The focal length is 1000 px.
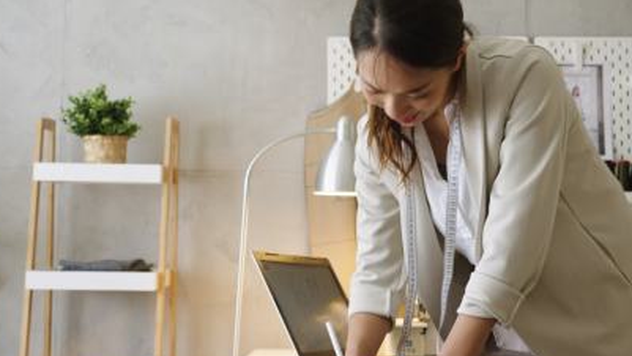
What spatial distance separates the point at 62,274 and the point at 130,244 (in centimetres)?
32

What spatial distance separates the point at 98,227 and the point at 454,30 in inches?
77.0

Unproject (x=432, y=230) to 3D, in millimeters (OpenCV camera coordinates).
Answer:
(195, 88, 1658)

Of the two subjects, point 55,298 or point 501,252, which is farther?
point 55,298

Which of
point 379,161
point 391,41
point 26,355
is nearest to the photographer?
point 391,41

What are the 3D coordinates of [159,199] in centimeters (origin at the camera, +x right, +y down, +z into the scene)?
(-48, 7, 316)

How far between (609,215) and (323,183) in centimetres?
119

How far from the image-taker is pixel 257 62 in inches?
125

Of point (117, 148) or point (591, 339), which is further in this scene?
point (117, 148)

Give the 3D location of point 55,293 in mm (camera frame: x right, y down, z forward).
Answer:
(-797, 356, 3141)

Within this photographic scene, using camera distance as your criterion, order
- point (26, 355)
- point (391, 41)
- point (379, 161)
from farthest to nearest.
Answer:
point (26, 355) → point (379, 161) → point (391, 41)

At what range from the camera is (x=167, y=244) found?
10.2ft

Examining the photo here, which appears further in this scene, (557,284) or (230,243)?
(230,243)

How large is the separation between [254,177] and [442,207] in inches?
60.8

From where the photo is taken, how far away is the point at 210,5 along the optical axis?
10.5ft

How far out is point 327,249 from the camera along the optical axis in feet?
9.92

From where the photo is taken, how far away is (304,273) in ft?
8.03

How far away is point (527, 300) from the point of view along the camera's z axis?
5.10 ft

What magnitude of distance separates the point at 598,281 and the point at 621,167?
1505 mm

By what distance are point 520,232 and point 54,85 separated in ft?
6.91

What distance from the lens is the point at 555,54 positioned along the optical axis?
10.2ft

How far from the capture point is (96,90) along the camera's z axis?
9.65 ft

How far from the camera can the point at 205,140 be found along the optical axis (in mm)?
3162
